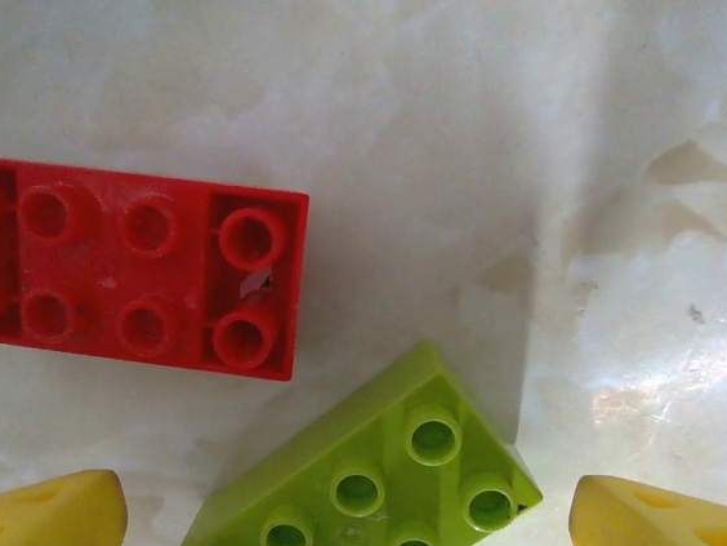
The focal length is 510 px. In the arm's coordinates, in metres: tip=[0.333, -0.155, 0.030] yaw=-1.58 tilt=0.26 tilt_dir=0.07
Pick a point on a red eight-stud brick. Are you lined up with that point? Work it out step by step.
Red eight-stud brick: pixel (114, 265)
Going straight down, the gripper lands at: (347, 499)
Gap right in the picture ≈ -0.037 m
Gap up in the picture ≈ 0.044 m
Picture right, in the arm's axes = (cos(yaw), sin(yaw)) = (cos(-1.58), sin(-1.58)) = (-0.009, -1.000)
Picture up, in the arm's axes = (-sin(yaw), cos(yaw)) = (1.000, -0.009)
Move = gap right × picture right + gap up × picture up = -0.037 × (-0.009, -1.000) + 0.044 × (1.000, -0.009) = (0.044, 0.037) m
Goal = tip + move = (0.333, -0.155) + (0.044, 0.037) = (0.377, -0.118) m
Length of the move = √(0.044² + 0.037²) = 0.057 m
Lined up (within 0.02 m)? 0.057 ≥ 0.02, so no
